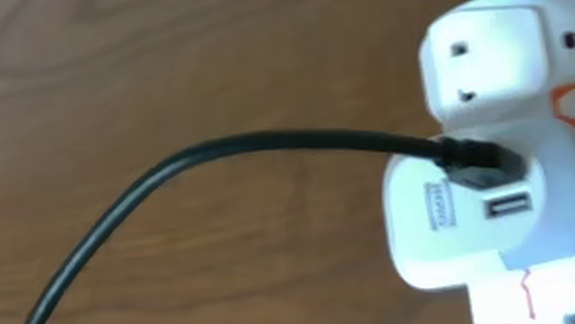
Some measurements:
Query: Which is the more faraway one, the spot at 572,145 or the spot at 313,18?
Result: The spot at 313,18.
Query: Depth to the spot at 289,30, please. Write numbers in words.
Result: Thirteen inches.
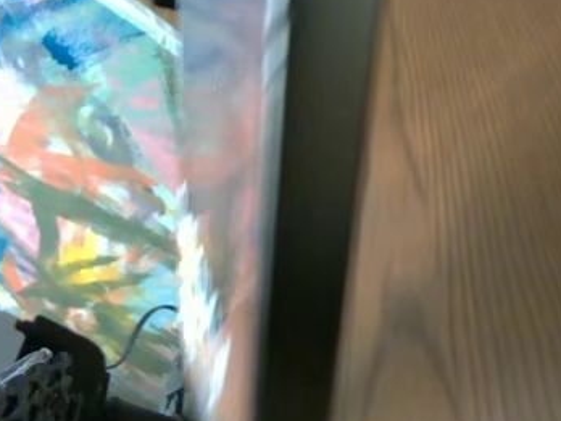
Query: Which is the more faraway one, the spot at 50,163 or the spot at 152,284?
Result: The spot at 152,284.
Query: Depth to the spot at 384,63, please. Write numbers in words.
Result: Twenty-one inches.
